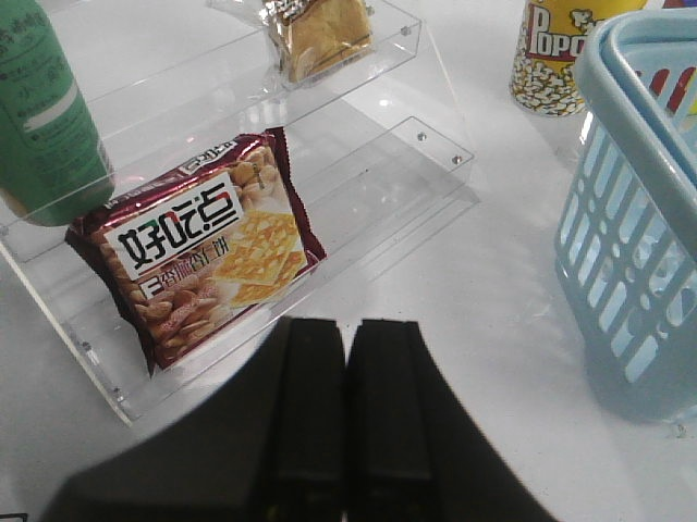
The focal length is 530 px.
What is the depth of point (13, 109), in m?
0.266
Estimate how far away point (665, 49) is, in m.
0.341
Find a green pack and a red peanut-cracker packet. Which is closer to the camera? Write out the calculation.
Green pack: at (44, 121), depth ≈ 28.0 cm
Red peanut-cracker packet: at (202, 250), depth ≈ 33.6 cm
Depths: 28.0 < 33.6
Closer to the camera: green pack
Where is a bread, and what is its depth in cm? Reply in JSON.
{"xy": [321, 37], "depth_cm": 40.1}
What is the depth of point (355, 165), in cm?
51.3
